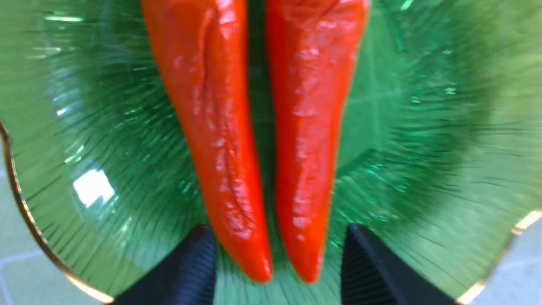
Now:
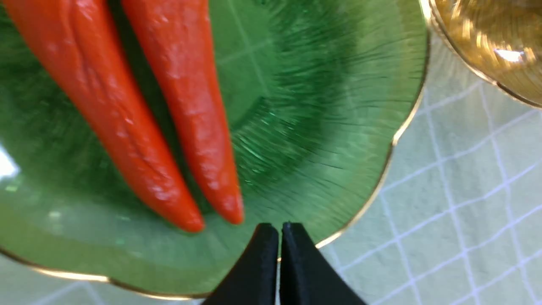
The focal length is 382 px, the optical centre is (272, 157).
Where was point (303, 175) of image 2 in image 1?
[394, 242]
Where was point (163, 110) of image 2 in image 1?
[263, 142]
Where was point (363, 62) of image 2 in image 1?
[495, 134]
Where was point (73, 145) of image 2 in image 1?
[159, 162]
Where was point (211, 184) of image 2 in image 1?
[297, 235]
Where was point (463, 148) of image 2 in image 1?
out of view
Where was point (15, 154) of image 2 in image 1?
[99, 160]
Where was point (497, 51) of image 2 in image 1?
out of view
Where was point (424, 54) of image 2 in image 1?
out of view
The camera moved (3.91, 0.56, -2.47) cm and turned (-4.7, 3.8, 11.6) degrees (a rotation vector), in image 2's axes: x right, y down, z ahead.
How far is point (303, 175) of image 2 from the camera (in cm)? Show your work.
Same point in image 1: (394, 242)
Lens distortion: small
With the camera's turn undone = (394, 242) rotated by (4.7, -3.8, -11.6) degrees = (376, 186)
Shift in x = 376 - 303 = 73 px
Pixels from centre = 376 - 272 = 104 px
Depth = (focal length * move right - pixels from centre * move ahead) / shift = (382 * 3.91 - 104 * (-2.47)) / 73 = (1493.62 - (-256.88)) / 73 = 1750.5 / 73 = 24.0 cm
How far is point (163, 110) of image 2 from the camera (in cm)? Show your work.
Same point in image 1: (263, 142)
Lens distortion: small
With the camera's turn undone = (263, 142) rotated by (4.7, -3.8, -11.6) degrees = (232, 115)
Shift in x = 232 - 163 = 69 px
Pixels from centre = 232 - 272 = -40 px
Depth = (focal length * move right - pixels from centre * move ahead) / shift = (382 * 3.91 - (-40) * (-2.47)) / 69 = (1493.62 - 98.8) / 69 = 1394.82 / 69 = 20.2 cm
